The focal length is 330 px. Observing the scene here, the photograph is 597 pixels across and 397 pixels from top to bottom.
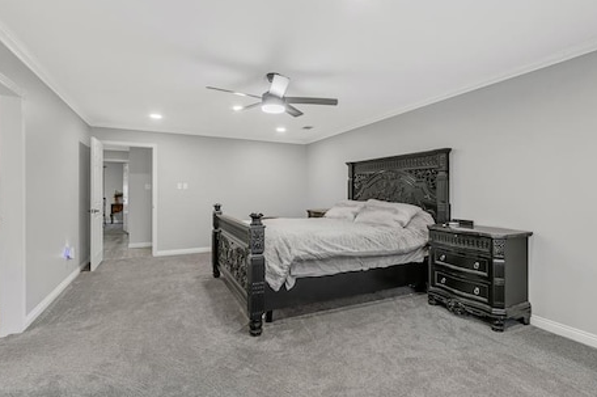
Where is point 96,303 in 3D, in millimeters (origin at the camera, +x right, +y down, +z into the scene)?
(-2162, 1117, 3789)

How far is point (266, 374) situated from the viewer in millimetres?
2302

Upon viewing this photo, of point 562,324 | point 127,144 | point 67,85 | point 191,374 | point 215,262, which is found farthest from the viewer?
point 127,144

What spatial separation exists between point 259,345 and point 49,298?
8.34ft

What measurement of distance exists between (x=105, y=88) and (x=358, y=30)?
122 inches

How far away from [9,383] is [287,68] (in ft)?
10.2

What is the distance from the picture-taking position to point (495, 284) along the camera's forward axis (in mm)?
2851

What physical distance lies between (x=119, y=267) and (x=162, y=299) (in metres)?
2.04

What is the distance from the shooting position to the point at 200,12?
2.22 metres

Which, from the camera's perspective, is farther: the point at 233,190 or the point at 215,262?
the point at 233,190

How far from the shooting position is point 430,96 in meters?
3.96

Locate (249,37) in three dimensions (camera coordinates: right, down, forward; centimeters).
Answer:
(-37, -126, 255)

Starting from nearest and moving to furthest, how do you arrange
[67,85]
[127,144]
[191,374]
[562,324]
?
1. [191,374]
2. [562,324]
3. [67,85]
4. [127,144]

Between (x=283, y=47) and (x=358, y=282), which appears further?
(x=358, y=282)

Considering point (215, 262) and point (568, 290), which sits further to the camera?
point (215, 262)

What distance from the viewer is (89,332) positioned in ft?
9.99

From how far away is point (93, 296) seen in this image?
4022 millimetres

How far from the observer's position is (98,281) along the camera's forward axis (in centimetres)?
471

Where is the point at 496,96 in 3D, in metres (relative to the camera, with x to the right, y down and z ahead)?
(2.08, -1.07, 3.26)

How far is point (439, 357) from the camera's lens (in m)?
2.45

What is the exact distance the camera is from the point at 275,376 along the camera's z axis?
7.43 feet

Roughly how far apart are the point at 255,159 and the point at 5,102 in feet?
14.9

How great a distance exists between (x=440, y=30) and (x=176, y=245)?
5.88 meters
